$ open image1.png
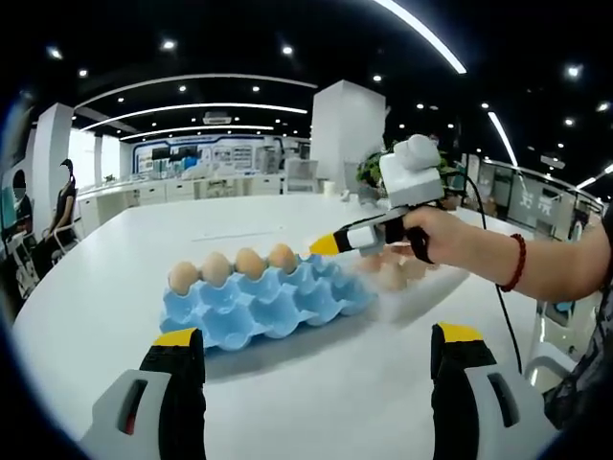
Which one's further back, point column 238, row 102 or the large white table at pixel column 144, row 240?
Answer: point column 238, row 102
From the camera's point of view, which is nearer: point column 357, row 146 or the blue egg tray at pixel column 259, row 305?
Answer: blue egg tray at pixel column 259, row 305
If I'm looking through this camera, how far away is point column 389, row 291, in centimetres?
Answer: 23.1
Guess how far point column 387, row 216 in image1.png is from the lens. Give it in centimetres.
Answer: 21.7
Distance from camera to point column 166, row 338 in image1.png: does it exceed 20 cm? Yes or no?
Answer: No
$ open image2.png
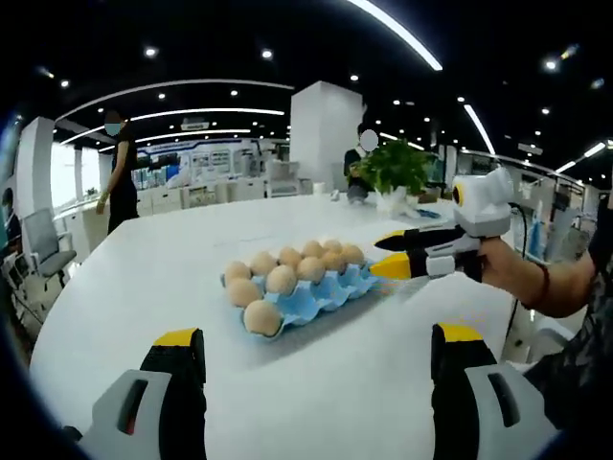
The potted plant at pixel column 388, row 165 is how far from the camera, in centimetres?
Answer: 77.5
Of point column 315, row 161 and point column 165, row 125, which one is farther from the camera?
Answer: point column 165, row 125
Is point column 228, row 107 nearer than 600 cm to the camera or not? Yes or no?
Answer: Yes
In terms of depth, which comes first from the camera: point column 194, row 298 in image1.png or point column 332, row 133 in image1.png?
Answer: point column 194, row 298 in image1.png
